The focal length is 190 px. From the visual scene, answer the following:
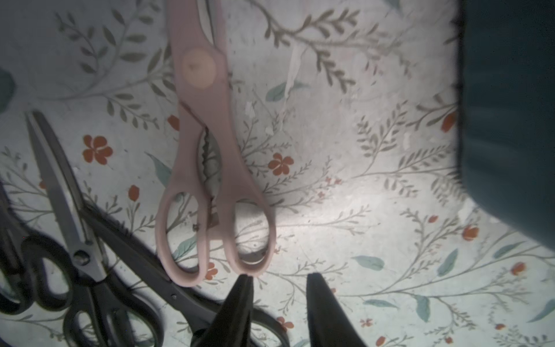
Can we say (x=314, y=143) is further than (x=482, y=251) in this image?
No

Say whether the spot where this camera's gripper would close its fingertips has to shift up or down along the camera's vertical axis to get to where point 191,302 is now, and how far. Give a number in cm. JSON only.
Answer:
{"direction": "down", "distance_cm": 3.4}

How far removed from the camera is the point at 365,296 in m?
0.148

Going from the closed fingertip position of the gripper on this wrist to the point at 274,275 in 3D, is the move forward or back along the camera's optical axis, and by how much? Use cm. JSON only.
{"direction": "forward", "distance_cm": 4.3}

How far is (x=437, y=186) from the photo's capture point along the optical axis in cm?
12.5

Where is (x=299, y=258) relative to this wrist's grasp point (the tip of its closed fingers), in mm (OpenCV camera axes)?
(15, 5, 40)

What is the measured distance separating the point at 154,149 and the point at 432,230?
18.5 cm

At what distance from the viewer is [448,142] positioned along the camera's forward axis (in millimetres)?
117

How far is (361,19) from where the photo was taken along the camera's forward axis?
0.097 metres

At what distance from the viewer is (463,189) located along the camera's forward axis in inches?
4.98

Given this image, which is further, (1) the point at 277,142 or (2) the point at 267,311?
(2) the point at 267,311

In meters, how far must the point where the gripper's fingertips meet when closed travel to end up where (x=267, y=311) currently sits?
0.072

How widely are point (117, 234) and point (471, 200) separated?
23.0cm

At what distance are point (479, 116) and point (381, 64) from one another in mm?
53

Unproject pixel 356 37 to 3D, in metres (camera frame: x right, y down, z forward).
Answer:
(0.041, -0.065, 0.099)

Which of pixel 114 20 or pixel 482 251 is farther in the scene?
pixel 482 251

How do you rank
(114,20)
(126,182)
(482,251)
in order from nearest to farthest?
1. (114,20)
2. (126,182)
3. (482,251)

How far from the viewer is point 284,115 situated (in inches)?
4.27

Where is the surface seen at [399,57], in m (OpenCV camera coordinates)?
(0.065, -0.057, 0.103)

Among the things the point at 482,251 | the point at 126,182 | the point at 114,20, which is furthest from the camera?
the point at 482,251

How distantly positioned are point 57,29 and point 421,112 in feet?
0.626

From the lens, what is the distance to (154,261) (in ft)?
0.423

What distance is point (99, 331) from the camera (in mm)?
131

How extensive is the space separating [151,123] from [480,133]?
17.0cm

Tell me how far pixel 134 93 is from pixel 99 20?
0.032m

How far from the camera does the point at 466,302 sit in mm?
155

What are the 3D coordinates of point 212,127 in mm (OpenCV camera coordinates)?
(-36, -23, 107)
